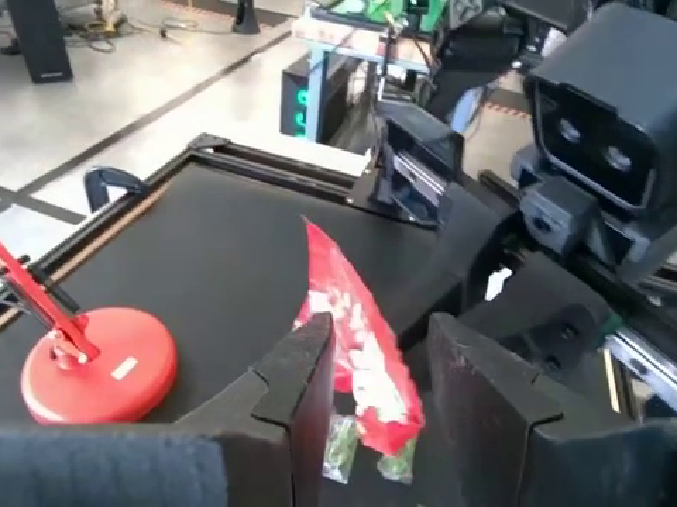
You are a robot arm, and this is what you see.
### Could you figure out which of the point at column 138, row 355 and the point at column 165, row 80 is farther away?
The point at column 165, row 80

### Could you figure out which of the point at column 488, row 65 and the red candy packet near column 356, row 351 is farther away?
The point at column 488, row 65

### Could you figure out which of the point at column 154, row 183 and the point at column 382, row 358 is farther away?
The point at column 154, row 183

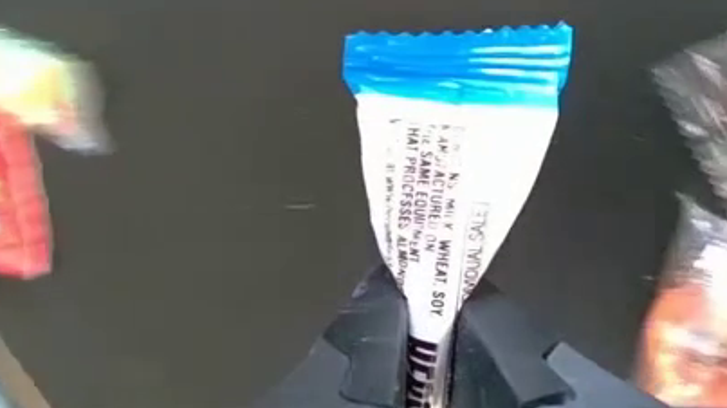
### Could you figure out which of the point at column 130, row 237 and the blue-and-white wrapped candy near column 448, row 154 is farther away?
The point at column 130, row 237

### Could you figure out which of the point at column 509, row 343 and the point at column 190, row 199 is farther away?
The point at column 190, row 199

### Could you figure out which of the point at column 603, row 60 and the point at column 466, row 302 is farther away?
The point at column 603, row 60

